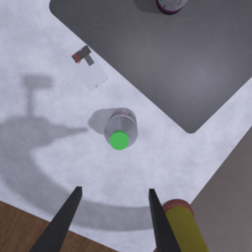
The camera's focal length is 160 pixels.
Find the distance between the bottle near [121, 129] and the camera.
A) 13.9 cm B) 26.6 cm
B) 26.6 cm
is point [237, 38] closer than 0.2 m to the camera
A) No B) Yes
A) No
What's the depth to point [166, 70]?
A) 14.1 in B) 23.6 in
A) 14.1 in
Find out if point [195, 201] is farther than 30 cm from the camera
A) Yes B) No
A) Yes
